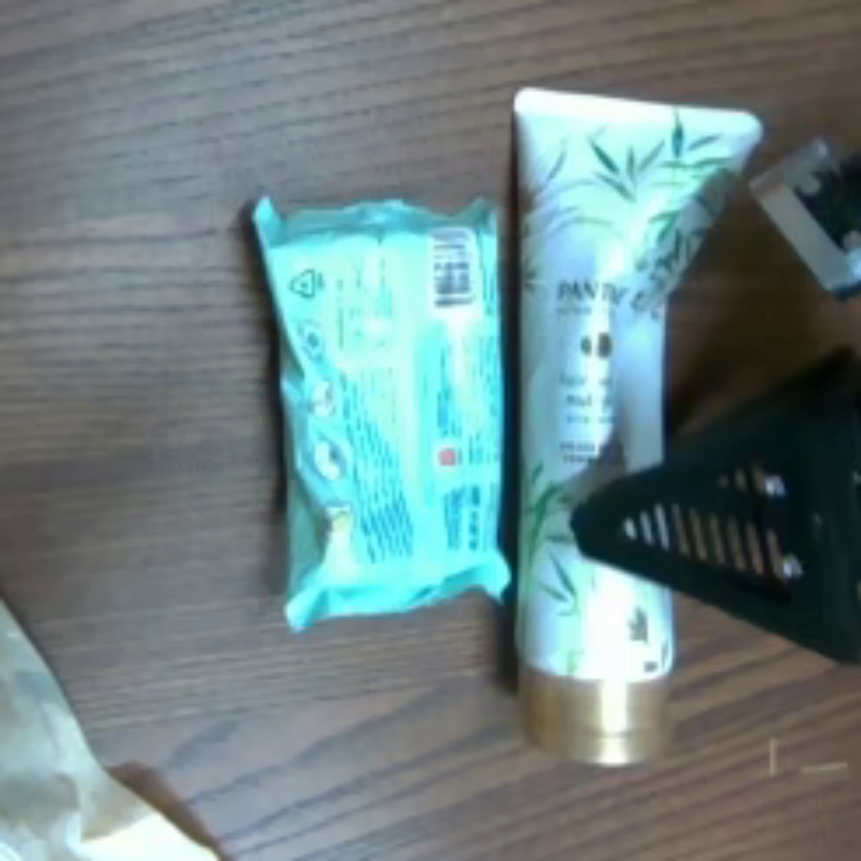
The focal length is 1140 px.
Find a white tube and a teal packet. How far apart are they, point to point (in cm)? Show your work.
White tube: at (582, 407), depth ≈ 34.6 cm
Teal packet: at (390, 407), depth ≈ 35.0 cm
Offset across the image ≈ 5.8 cm
Depth offset = 35.0 − 34.6 = 0.4 cm
Distance = √(offset across the image² + depth offset²) = √(5.8² + 0.4²) = 5.8 cm
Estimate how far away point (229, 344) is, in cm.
36.4
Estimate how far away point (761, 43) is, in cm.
40.1
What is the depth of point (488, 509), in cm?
35.5
